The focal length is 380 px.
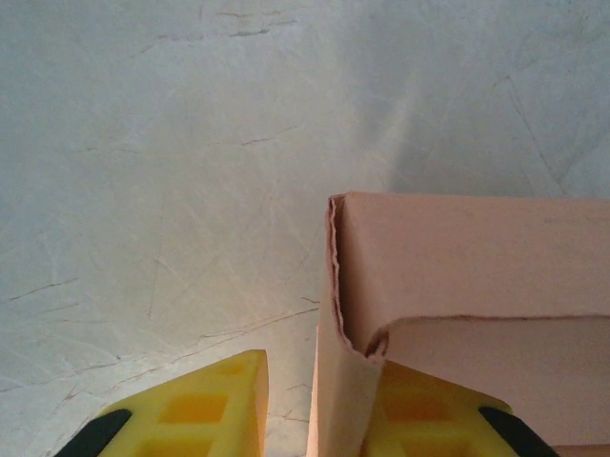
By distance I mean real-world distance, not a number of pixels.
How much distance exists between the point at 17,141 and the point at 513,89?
14.0 cm

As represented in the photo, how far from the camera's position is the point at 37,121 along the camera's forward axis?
8.8cm

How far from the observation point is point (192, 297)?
10.6 cm

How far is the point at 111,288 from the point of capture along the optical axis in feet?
0.329

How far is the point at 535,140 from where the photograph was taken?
12.4 cm

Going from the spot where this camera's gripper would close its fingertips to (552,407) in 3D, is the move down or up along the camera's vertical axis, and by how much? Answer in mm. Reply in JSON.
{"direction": "down", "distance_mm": 34}

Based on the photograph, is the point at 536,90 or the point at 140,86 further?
the point at 536,90

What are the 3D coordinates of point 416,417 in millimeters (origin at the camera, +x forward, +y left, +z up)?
(64, -20, -32)

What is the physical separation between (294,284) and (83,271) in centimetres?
5.8

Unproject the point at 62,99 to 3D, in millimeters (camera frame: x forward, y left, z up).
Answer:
(89, 57, 31)

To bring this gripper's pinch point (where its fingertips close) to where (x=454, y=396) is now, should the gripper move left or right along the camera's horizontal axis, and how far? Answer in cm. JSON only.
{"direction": "right", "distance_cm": 2.7}

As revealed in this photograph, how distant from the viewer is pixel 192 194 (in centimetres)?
10.1

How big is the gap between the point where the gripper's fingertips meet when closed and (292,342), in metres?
0.024

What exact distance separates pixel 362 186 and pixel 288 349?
56 mm

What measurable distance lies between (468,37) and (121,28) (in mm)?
96

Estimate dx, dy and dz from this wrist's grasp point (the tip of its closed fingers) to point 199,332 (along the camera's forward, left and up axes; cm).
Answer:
(1.6, 3.0, 0.5)

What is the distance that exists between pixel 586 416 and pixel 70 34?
0.701ft

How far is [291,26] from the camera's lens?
0.098 meters

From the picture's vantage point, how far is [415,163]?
11.5 cm

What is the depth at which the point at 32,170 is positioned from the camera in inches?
3.55

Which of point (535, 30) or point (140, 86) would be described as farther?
point (535, 30)

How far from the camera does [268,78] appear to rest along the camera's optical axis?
0.099 metres

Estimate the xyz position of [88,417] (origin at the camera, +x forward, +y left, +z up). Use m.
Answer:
(0.106, 0.061, -0.054)

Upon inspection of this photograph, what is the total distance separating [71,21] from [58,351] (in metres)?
0.084
